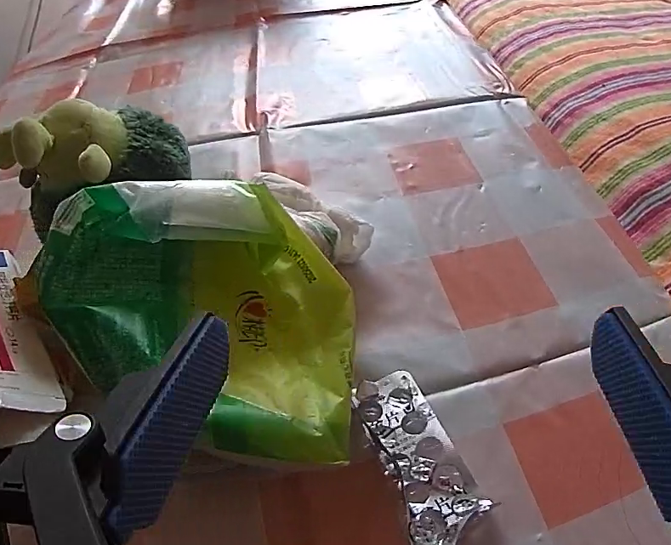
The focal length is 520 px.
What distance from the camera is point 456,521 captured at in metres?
0.20

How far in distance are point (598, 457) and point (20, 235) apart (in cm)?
39.5

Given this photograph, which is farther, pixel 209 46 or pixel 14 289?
pixel 209 46

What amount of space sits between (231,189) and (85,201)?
0.211 ft

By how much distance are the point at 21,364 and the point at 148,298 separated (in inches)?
3.44

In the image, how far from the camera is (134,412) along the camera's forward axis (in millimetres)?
87

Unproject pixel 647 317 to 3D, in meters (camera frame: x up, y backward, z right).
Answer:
(-0.031, -0.253, 0.170)

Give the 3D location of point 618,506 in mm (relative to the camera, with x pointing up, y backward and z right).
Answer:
(-109, -191, 118)

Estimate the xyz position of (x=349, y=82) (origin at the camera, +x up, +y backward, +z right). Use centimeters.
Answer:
(16.9, -45.0, 1.1)

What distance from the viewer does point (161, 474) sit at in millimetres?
86

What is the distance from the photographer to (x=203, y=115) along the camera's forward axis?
0.43m

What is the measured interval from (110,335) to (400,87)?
0.34 m

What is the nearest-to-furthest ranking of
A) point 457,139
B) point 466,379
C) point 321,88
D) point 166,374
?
1. point 166,374
2. point 466,379
3. point 457,139
4. point 321,88

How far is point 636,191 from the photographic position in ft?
1.13

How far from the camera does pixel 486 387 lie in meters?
0.24

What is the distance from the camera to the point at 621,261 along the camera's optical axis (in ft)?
0.93

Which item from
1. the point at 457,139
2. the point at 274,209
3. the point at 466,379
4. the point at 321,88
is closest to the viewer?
the point at 274,209

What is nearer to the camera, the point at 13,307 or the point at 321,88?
the point at 13,307

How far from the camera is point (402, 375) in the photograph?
24.9cm

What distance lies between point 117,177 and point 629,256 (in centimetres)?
30.8

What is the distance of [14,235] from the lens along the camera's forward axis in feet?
1.14

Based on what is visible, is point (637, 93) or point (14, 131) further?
point (637, 93)

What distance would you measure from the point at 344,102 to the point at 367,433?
29.2 centimetres
